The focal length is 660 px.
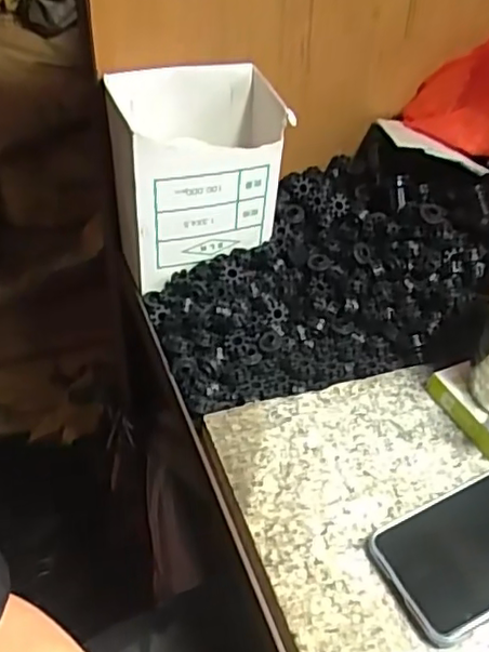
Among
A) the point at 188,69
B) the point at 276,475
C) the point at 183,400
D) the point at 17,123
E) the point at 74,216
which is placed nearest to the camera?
the point at 276,475

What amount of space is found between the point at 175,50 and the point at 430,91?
8.80 inches

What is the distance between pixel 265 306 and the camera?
0.533 metres

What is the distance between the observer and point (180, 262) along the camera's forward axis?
1.799 feet

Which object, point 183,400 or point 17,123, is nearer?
point 183,400

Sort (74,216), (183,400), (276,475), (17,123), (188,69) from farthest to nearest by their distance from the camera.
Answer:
(74,216) → (17,123) → (188,69) → (183,400) → (276,475)

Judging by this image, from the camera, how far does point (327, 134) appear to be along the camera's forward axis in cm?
62.1

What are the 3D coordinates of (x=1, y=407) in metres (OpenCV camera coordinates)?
(-0.479, 0.162, 1.325)

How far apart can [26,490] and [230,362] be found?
0.838 m

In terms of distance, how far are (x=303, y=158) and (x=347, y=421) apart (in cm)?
28.0

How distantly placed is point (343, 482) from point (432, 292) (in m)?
0.183

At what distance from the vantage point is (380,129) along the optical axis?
622 millimetres

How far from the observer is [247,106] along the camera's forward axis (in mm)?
532

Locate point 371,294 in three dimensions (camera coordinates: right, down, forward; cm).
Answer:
(10.2, -2.4, 52.9)

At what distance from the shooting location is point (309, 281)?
0.551 m

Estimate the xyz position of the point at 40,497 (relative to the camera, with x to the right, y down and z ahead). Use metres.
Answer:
(-0.367, 0.311, 1.188)

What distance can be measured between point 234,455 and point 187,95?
28.2 cm

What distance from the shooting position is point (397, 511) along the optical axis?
0.402 metres

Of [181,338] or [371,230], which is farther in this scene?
[371,230]

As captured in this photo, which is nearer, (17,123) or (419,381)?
(419,381)

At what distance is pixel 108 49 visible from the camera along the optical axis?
497mm

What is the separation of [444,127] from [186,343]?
29.0cm

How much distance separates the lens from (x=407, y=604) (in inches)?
13.66
